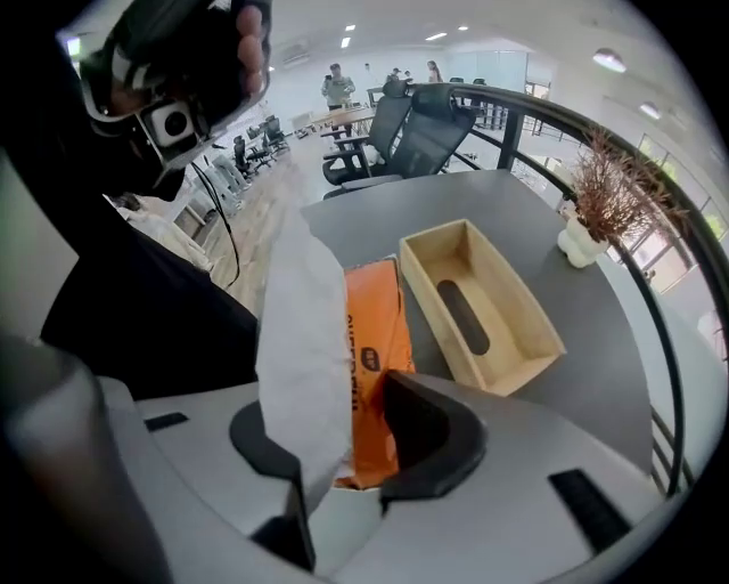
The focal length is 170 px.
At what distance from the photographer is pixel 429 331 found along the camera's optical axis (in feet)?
0.794

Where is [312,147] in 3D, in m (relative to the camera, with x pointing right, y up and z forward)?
(-1.165, 3.314, 3.353)

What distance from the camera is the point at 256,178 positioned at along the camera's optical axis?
2981 mm

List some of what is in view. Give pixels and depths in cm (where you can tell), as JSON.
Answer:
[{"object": "wooden tissue holder", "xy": [518, 343], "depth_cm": 19.6}, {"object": "small potted dried plant", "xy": [595, 189]}, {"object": "orange tissue pack", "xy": [370, 343], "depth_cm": 9.6}, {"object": "white tissue", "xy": [301, 343]}]

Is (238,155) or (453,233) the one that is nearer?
(453,233)

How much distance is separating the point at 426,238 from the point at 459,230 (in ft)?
0.203

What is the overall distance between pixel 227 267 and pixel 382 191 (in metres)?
1.965

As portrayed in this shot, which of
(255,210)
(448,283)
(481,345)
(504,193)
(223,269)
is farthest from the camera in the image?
(255,210)

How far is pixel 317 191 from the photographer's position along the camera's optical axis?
209.0 cm

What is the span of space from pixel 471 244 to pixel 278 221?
6.976 feet

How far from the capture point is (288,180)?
8.178ft

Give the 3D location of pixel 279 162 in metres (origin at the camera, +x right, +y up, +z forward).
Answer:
(-1.888, 2.873, 3.237)

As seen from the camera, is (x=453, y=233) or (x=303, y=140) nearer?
(x=453, y=233)

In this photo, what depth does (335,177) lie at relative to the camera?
118.1 centimetres

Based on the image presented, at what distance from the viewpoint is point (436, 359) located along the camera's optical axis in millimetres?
219

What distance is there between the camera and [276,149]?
12.308 feet

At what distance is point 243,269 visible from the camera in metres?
1.565

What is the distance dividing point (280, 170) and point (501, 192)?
12.543 ft
